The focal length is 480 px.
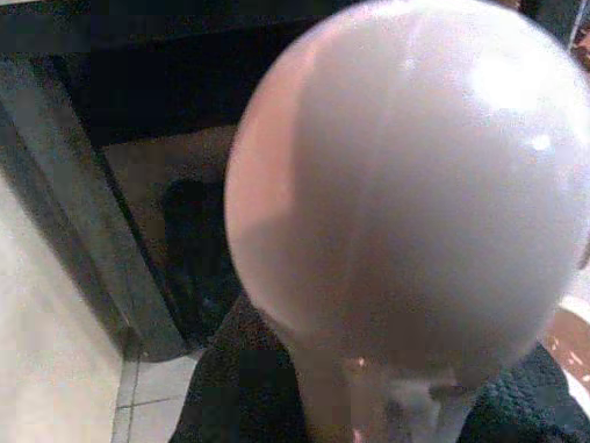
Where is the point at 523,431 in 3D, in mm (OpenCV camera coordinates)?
(28, 26, 57)

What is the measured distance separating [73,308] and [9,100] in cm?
36.9

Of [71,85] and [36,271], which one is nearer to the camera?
[71,85]

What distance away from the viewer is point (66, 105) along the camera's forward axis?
571 millimetres

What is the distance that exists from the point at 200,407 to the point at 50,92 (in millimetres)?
586

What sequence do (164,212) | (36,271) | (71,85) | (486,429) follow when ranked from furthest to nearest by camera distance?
(164,212), (36,271), (71,85), (486,429)

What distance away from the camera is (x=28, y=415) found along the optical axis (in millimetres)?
620

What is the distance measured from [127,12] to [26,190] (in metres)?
0.333

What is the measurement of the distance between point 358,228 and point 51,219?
0.800 m

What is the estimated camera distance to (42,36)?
19.85 inches

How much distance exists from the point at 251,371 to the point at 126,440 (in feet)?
2.998

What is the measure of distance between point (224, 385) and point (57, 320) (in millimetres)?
769

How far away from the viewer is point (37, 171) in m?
0.625

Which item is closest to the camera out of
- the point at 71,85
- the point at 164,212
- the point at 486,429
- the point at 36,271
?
the point at 486,429

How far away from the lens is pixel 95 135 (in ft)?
2.111

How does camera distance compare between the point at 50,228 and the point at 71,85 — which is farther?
the point at 50,228

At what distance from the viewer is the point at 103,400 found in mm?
845

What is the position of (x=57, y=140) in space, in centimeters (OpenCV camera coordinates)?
(-29.2, -10.0, 59.7)

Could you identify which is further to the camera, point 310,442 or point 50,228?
point 50,228

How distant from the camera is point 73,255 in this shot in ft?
2.648

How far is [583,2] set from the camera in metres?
0.579

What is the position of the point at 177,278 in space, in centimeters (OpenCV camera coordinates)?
(-21.4, 10.4, 87.4)

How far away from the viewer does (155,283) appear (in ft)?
2.664
